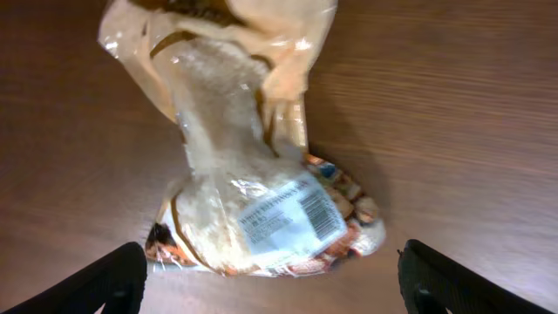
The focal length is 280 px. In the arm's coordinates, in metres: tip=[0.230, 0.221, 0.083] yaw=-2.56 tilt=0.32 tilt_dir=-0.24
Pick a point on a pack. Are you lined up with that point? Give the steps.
Pack: at (245, 175)
Spot straight below the gripper: (297, 207)
Offset right in the picture ~ -0.025 m
Offset up in the picture ~ 0.014 m
Picture right, in the arm's axes = (cos(yaw), sin(yaw)) = (cos(-2.56), sin(-2.56)) = (-0.836, -0.549)
Picture up, in the arm's axes = (-sin(yaw), cos(yaw)) = (0.549, -0.836)
Move = offset right * picture right + offset up * picture up = -0.025 * (-0.836, -0.549) + 0.014 * (0.549, -0.836) = (0.029, 0.002) m
Target = tip + move = (0.230, 0.221) + (0.029, 0.002) = (0.259, 0.223) m
Length of the move = sqrt(0.029**2 + 0.002**2) = 0.029 m
Lined up (within 0.02 m)? 0.029 >= 0.02, so no
